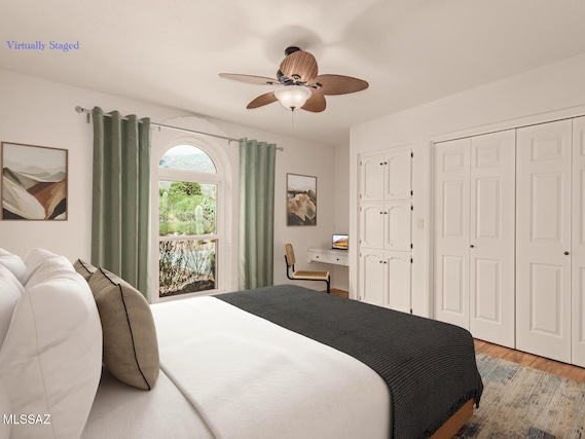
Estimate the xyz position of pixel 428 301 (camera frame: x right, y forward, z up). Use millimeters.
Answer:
(1489, 3544, -903)

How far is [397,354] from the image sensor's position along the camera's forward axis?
143 centimetres

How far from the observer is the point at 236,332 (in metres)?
1.64

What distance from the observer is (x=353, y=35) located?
2244mm

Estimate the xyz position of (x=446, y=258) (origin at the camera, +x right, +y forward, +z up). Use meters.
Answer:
(1.65, 3.45, -0.42)

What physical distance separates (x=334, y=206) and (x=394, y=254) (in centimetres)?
192

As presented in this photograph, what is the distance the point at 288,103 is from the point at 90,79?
197 centimetres

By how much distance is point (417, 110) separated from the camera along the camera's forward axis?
11.9ft

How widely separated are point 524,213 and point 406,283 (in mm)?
1403

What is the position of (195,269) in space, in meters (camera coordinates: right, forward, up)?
(-1.24, 4.13, -0.65)

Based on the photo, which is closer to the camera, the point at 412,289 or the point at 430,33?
the point at 430,33

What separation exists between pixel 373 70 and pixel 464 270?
2.16 metres

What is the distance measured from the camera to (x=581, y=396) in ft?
7.15

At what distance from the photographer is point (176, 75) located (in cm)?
287

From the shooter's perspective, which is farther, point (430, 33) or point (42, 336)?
point (430, 33)

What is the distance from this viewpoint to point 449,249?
342 cm

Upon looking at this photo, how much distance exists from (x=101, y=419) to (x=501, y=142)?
3.53 metres

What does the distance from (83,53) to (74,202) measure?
137 centimetres

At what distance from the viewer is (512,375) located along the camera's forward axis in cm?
246

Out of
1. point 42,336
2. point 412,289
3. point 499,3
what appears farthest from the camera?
point 412,289

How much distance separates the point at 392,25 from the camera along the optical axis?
2.14m

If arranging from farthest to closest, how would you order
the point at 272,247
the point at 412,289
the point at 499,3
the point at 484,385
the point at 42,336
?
the point at 272,247, the point at 412,289, the point at 484,385, the point at 499,3, the point at 42,336

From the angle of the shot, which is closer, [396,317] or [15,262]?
[15,262]
